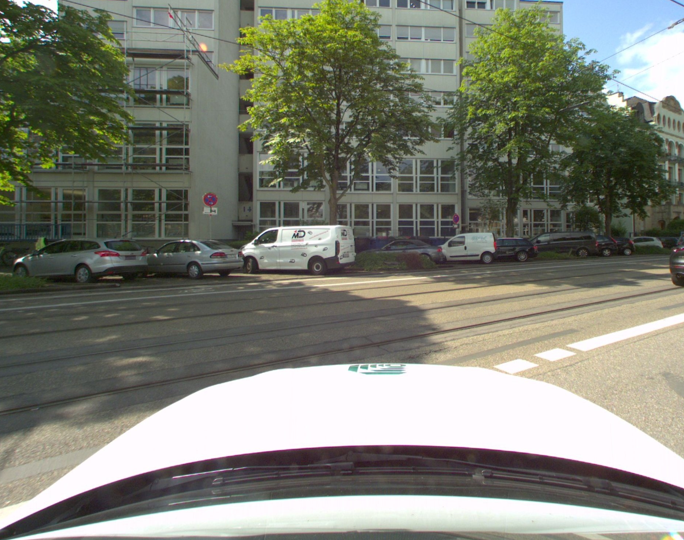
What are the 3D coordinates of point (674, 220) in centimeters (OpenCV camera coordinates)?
(3917, -565, 3817)

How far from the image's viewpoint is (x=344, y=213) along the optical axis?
34.0m

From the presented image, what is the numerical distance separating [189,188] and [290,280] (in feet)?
39.7

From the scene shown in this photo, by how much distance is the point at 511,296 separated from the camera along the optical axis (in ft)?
25.5

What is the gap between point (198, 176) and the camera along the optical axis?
20.7 metres

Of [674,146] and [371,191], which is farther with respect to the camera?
[674,146]

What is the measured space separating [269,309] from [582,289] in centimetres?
757

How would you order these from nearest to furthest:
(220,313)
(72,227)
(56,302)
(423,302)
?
(220,313)
(423,302)
(56,302)
(72,227)

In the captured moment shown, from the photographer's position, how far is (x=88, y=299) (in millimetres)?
8736

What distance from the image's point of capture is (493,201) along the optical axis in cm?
3245

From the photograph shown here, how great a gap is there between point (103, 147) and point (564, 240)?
2615cm

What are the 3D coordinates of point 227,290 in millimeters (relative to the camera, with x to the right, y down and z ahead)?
(-2906, 489, 9570)

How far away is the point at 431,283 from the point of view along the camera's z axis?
10.2 metres

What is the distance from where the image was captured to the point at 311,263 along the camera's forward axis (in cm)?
1407

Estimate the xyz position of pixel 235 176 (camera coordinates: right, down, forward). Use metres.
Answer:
(-8.06, -7.12, 27.31)

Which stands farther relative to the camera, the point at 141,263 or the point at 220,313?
the point at 141,263

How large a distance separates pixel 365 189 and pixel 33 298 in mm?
23132

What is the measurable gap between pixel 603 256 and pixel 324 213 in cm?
1974

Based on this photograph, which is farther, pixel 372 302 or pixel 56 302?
pixel 56 302

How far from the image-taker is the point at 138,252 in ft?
41.6

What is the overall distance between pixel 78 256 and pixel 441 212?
2413 centimetres

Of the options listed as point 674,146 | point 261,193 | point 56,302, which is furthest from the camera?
point 674,146

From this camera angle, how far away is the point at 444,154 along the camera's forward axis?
28378 millimetres
